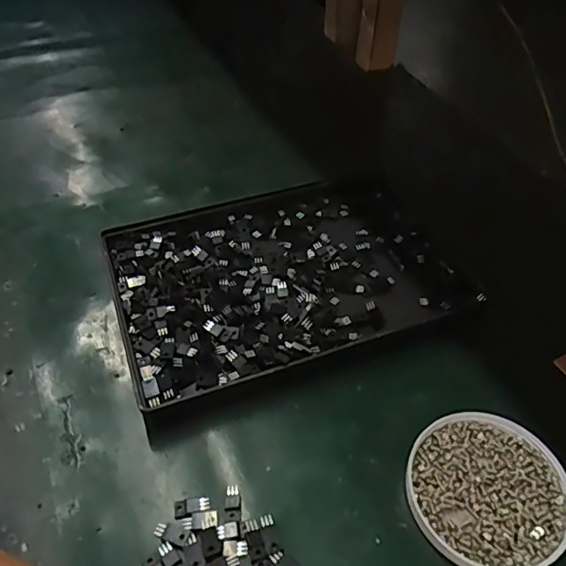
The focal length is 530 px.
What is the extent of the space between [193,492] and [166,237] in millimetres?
229

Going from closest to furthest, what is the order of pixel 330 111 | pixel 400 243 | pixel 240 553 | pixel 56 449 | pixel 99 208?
pixel 240 553, pixel 56 449, pixel 400 243, pixel 99 208, pixel 330 111

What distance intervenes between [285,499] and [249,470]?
0.100ft

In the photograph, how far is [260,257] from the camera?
47.6cm

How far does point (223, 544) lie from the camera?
31.4 centimetres

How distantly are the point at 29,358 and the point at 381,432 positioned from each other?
0.889 ft

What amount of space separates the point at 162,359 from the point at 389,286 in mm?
201

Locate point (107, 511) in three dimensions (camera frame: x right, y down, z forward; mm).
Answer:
(-111, 144, 336)

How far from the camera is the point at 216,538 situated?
31.7 cm

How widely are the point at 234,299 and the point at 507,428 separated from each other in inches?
8.74

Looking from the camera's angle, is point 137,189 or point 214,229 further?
point 137,189

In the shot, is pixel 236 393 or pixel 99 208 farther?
pixel 99 208

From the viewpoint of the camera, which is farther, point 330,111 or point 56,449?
point 330,111

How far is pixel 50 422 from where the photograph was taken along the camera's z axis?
14.82 inches

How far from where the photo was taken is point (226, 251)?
1.595 feet

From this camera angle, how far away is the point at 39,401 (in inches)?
15.27

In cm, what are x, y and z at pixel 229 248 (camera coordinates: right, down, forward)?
(-4.9, -3.2, 48.9)

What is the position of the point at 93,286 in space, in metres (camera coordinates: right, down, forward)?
(-0.165, 0.003, 0.464)

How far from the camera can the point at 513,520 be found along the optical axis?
321 mm

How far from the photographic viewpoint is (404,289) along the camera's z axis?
45.7 centimetres

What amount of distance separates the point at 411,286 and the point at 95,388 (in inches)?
10.56

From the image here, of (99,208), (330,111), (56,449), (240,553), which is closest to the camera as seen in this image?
(240,553)

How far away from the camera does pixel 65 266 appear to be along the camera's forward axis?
48.3cm
